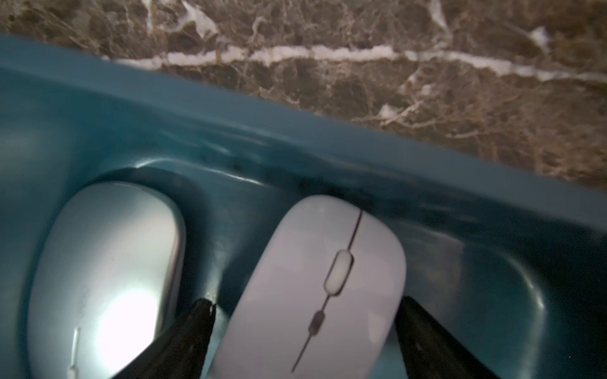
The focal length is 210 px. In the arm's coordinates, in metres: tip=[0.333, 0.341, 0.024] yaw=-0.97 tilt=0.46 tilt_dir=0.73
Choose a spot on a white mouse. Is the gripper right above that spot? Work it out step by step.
White mouse: pixel (315, 288)
Where the gripper would land: (302, 311)
Gap right in the picture ≈ 0.006 m
Gap up in the picture ≈ 0.019 m
Picture right, in the arm's axes = (cos(yaw), sin(yaw)) = (cos(-0.97), sin(-0.97)) = (0.565, -0.825)
Picture up, in the arm's axes = (-sin(yaw), cos(yaw)) = (0.825, 0.565)
Move = gap right · picture right + gap up · picture up = 0.006 · (0.565, -0.825) + 0.019 · (0.825, 0.565) = (0.019, 0.006) m
Goal = tip + move = (0.333, 0.341) + (0.019, 0.006) = (0.352, 0.347) m
Length of the move = √(0.019² + 0.006²) = 0.01992 m
Lined up (within 0.02 m)? 0.01992 < 0.02, so yes
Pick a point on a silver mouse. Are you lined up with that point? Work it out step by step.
Silver mouse: pixel (105, 279)
Where the gripper would land: (302, 311)
Gap right in the picture ≈ -0.078 m
Gap up in the picture ≈ 0.017 m
Picture right, in the arm's axes = (cos(yaw), sin(yaw)) = (cos(-0.97), sin(-0.97)) = (0.565, -0.825)
Picture up, in the arm's axes = (-sin(yaw), cos(yaw)) = (0.825, 0.565)
Move = gap right · picture right + gap up · picture up = -0.078 · (0.565, -0.825) + 0.017 · (0.825, 0.565) = (-0.030, 0.074) m
Goal = tip + move = (0.333, 0.341) + (-0.030, 0.074) = (0.303, 0.415) m
Length of the move = √((-0.030)² + 0.074²) = 0.080 m
Lined up (within 0.02 m)? 0.080 ≥ 0.02, so no
